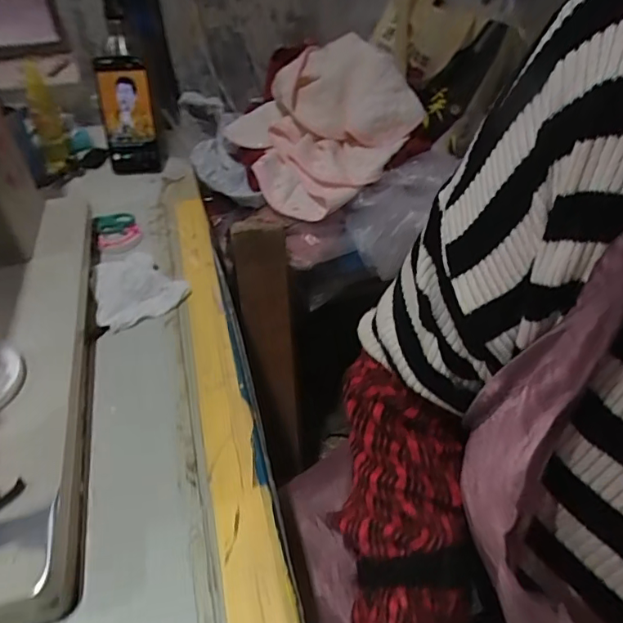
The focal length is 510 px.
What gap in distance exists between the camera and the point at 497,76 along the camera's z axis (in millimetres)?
910

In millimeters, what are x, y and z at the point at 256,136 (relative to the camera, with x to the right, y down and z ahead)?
(-99, -314, 919)

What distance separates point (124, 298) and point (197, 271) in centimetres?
9.5

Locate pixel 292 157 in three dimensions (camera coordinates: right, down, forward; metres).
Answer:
(-0.033, -0.261, 0.865)

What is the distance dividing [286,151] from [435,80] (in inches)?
11.73

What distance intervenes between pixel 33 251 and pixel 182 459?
0.302m

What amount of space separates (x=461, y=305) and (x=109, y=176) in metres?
0.729

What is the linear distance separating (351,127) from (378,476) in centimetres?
70.0

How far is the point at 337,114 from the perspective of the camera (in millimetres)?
873

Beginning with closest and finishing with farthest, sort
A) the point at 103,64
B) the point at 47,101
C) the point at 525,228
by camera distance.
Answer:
1. the point at 525,228
2. the point at 103,64
3. the point at 47,101

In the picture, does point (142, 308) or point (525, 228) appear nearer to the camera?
point (525, 228)

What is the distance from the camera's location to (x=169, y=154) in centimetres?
84.7

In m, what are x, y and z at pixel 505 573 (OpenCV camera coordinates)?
(0.087, 0.118, 0.230)

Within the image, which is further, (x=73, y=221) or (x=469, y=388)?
(x=73, y=221)

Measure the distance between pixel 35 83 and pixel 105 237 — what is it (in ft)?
1.084

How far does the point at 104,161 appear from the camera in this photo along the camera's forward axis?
85.0cm

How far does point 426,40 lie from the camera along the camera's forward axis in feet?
2.993

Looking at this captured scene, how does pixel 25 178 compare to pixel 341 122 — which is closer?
pixel 25 178

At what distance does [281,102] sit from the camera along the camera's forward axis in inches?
35.73

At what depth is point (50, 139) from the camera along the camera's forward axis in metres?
0.842

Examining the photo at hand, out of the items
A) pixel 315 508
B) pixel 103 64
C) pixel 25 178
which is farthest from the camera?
pixel 103 64

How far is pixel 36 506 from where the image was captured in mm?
366

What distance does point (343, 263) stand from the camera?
0.827m
